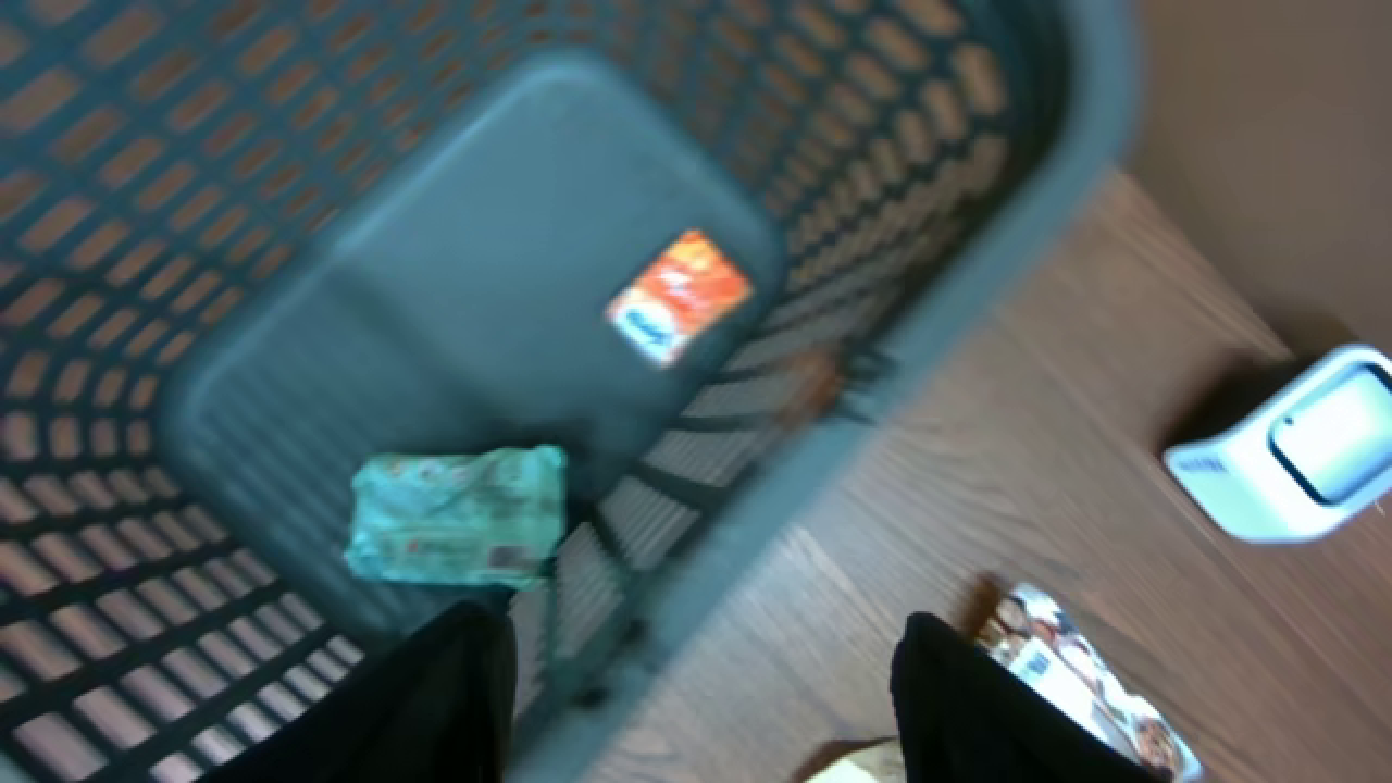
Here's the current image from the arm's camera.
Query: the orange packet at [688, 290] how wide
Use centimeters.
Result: 5.0 cm
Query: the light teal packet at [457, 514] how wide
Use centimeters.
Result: 6.8 cm
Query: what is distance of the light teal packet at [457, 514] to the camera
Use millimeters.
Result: 385 mm
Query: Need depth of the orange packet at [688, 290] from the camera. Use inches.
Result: 16.8 in
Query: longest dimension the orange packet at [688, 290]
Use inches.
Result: 3.0 in
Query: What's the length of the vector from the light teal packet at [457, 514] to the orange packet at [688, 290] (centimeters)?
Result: 18.4 cm
